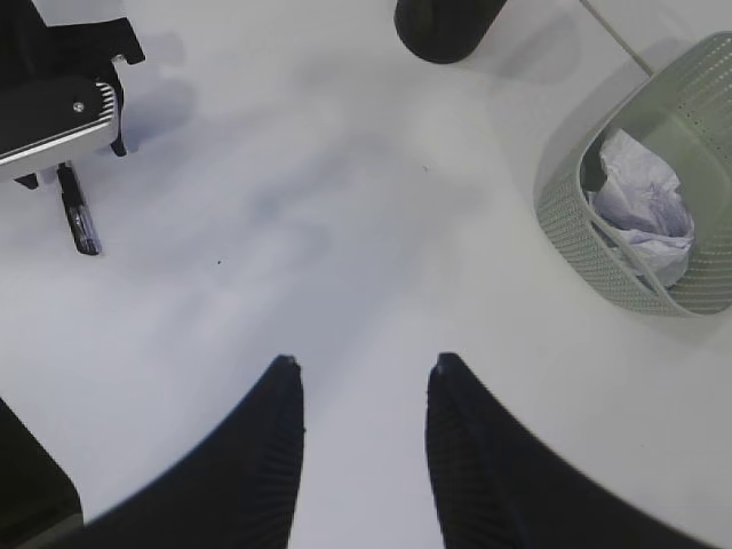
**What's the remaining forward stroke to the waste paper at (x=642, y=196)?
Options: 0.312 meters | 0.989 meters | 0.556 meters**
0.312 meters

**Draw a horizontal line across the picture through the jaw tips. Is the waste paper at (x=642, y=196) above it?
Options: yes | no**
yes

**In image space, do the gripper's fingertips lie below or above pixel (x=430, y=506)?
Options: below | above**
above

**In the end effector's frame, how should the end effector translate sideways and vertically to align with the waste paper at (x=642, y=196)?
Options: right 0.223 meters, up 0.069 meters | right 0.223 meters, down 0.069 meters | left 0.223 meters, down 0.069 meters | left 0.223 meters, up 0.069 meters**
right 0.223 meters, down 0.069 meters

